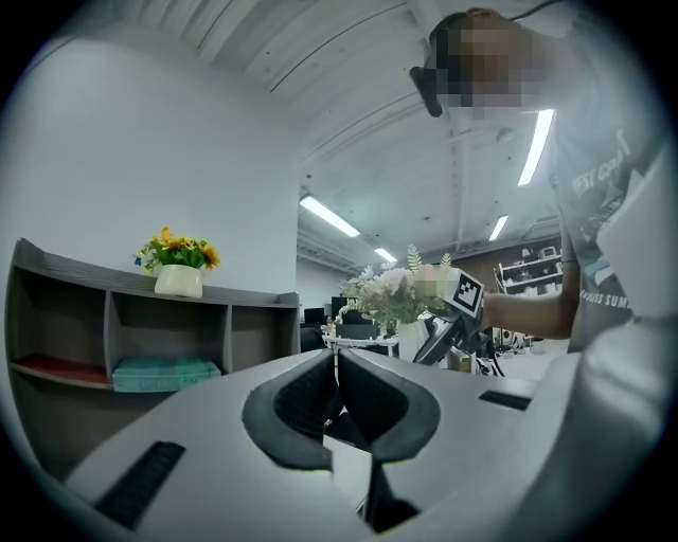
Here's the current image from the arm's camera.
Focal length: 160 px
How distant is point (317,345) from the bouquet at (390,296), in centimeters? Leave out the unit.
102.3
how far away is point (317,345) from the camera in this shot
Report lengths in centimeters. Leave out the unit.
110.4
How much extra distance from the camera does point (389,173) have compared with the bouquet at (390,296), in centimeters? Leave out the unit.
150.4
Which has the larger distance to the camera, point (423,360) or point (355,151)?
point (355,151)
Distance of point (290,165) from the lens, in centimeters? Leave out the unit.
85.6
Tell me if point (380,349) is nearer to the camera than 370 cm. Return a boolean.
True
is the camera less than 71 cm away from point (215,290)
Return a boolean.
True
